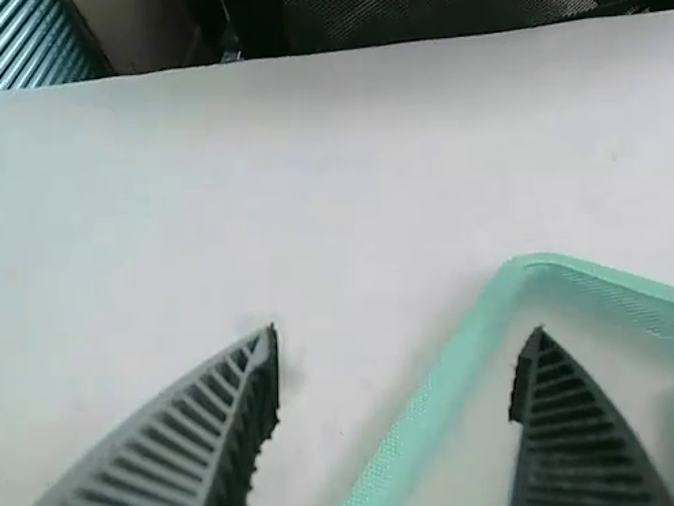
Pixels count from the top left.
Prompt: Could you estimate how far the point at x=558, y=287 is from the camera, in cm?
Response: approx. 24 cm

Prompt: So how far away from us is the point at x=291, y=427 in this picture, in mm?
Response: approx. 215 mm

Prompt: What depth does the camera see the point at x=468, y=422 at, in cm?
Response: approx. 22 cm

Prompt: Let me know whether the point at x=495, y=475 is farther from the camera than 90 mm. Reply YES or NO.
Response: YES

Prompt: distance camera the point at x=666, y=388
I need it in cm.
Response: approx. 22 cm

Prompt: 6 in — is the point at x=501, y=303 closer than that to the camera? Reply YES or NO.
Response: NO

